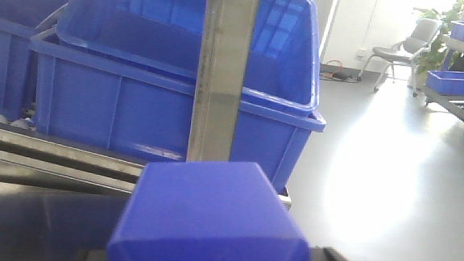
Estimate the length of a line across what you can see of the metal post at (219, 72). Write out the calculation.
Real size ≈ 6.2 cm
Opposite edges: (198, 70), (243, 76)
Apparent size = √((243 − 198)² + (76 − 70)²) = 45 px
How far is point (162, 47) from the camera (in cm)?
87.7
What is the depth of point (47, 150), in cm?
64.5
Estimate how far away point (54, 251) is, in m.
0.503
